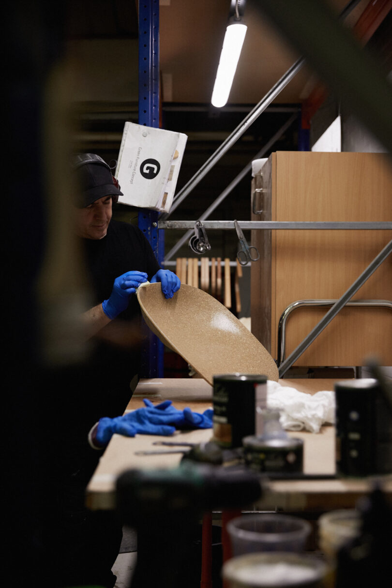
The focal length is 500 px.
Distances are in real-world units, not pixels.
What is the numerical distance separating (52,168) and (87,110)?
14.5 ft

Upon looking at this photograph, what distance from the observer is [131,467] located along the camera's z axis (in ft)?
2.23

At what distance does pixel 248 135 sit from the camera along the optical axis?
5.45m

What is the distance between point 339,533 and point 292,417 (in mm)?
591

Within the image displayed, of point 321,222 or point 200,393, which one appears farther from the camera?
point 321,222

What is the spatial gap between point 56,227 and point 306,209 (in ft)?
4.80

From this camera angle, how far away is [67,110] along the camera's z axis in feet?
4.04

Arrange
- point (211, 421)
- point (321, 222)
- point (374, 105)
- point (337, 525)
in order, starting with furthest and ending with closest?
point (321, 222)
point (211, 421)
point (337, 525)
point (374, 105)

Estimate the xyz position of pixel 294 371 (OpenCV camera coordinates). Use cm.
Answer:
(58, 46, 295)

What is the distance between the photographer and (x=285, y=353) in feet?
7.73

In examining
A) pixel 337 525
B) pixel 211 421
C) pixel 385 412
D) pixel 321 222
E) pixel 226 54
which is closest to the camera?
pixel 337 525

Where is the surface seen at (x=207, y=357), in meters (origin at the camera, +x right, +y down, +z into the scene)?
(0.04, 0.22, 1.68)

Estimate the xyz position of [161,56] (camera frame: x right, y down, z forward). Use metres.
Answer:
(-0.26, -1.78, 3.73)

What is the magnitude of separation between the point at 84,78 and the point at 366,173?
3430mm

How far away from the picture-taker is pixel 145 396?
5.70 ft

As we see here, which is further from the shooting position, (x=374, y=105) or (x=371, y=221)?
(x=371, y=221)

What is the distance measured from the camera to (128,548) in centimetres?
262

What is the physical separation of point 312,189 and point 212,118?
3199 millimetres

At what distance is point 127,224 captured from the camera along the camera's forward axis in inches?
92.3

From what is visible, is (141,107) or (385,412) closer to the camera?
(385,412)

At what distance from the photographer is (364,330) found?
93.4 inches

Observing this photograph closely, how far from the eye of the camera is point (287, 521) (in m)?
0.76

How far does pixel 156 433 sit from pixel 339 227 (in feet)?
4.62
